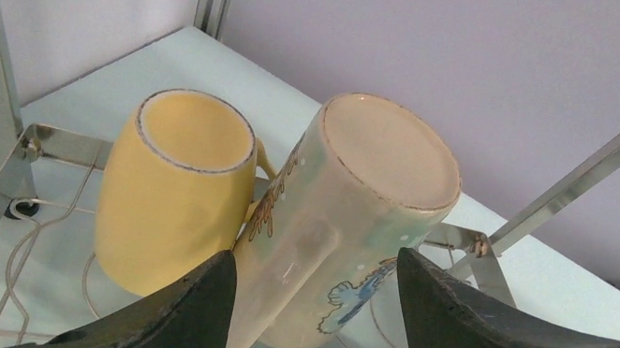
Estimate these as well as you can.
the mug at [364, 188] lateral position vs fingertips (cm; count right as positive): 1.9
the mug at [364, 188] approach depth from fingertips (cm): 2.3
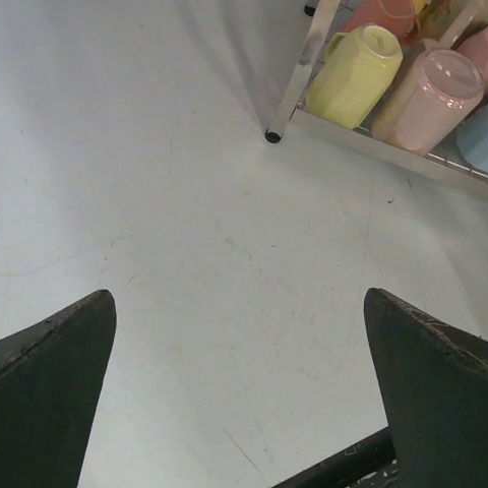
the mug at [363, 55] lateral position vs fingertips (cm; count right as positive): 13.6
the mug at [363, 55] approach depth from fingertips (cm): 37.8
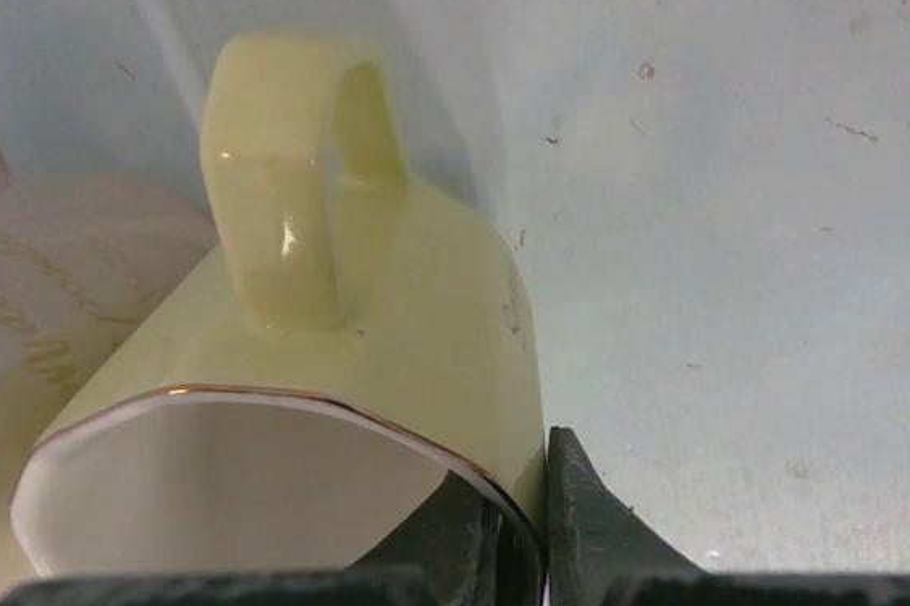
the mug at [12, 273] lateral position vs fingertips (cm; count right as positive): -10.4
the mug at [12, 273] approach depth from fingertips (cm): 1.9
